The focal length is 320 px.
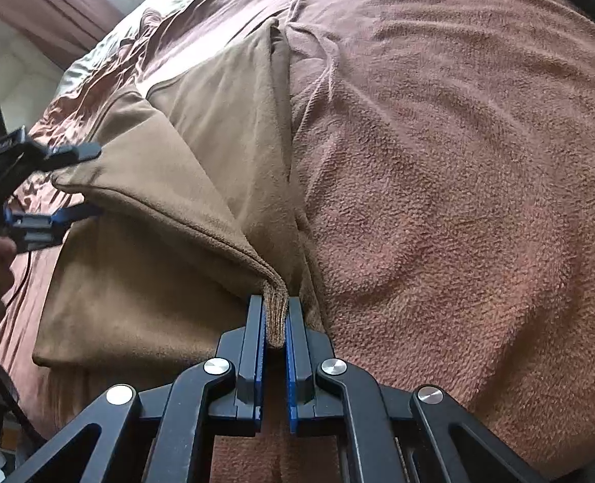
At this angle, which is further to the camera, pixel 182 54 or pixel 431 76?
pixel 182 54

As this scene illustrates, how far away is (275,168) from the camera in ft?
0.50

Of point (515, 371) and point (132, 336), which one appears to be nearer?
point (515, 371)

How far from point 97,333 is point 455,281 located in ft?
0.61

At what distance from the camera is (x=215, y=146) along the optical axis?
0.633ft

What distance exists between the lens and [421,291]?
10.1cm

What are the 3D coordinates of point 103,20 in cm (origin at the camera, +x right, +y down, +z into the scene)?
(-97.0, -111.2, 114.9)

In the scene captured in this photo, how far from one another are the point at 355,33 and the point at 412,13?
45 mm

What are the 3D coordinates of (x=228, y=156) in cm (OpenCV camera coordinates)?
(-4.0, -4.9, 18.1)

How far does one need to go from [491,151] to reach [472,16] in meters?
0.11

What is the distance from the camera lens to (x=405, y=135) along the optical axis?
133 mm

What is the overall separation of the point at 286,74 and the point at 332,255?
5.55 inches

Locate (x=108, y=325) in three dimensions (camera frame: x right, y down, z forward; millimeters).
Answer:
(-107, 50, 161)

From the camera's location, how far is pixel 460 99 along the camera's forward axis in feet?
0.41

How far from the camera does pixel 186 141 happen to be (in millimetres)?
216

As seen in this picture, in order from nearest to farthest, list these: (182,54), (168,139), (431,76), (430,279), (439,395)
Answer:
(439,395)
(430,279)
(431,76)
(168,139)
(182,54)

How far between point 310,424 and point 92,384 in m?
0.18

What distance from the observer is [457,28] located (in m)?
0.14

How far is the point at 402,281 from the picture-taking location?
0.11m

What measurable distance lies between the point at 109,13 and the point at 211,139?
168.7 cm

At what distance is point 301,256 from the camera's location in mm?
128

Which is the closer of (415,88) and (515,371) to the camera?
(515,371)

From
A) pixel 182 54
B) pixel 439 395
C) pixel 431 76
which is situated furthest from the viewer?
pixel 182 54
